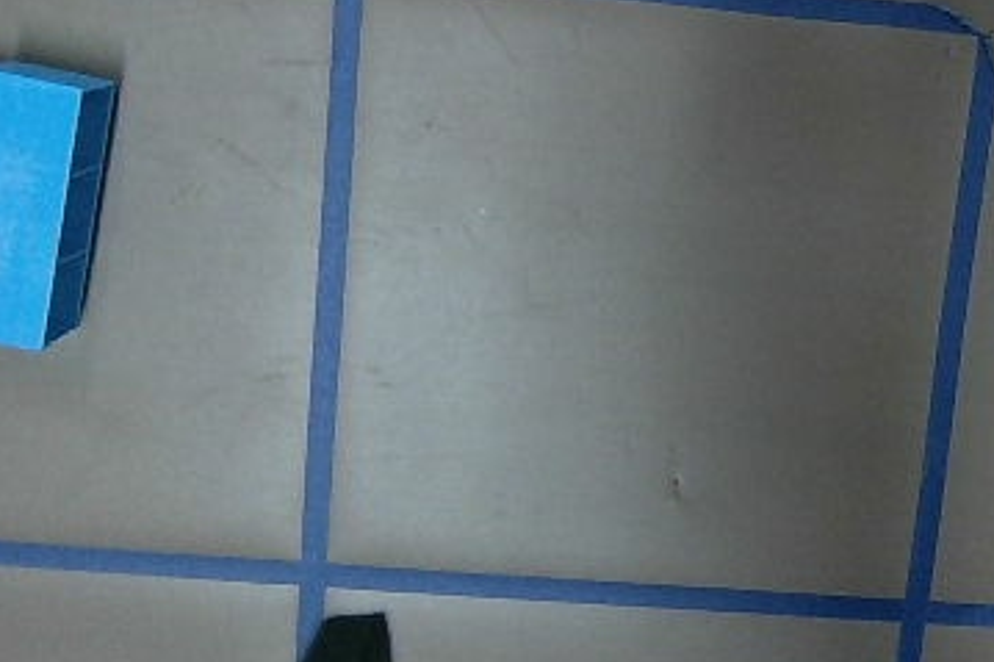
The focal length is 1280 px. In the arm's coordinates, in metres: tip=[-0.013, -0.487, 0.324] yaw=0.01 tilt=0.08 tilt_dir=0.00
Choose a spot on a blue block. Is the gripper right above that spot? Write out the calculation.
Blue block: at (9, 195)
Spot straight below the gripper: (663, 218)
Gap right in the image ≈ -0.227 m
Gap up in the image ≈ 0.020 m
Image right, in the arm's axes = (cos(yaw), sin(yaw)) = (cos(0.01), sin(0.01)) = (1.000, 0.010)
Image up, in the arm's axes = (-sin(yaw), cos(yaw)) = (-0.010, 1.000)
Move = gap right · image right + gap up · image up = -0.227 · (1.000, 0.010) + 0.020 · (-0.010, 1.000) = (-0.227, 0.018) m
Goal = tip + move = (-0.013, -0.487) + (-0.227, 0.018) = (-0.240, -0.469) m
Distance to move = √((-0.227)² + 0.018²) = 0.228 m
Lined up (within 0.02 m)? 0.228 ≥ 0.02, so no
